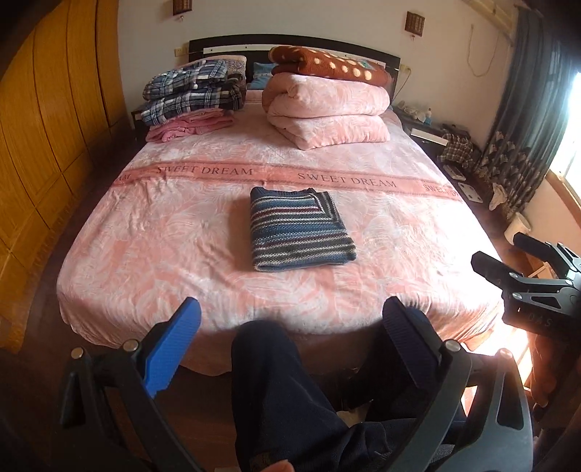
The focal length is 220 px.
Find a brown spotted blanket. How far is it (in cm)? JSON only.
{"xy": [333, 65], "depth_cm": 75.0}
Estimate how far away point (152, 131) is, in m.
0.98
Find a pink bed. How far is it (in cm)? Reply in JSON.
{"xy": [145, 236], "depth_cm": 57.0}
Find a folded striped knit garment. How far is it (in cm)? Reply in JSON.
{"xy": [300, 228], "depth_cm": 56.3}
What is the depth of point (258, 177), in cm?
79.5
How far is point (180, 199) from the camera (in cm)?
68.2
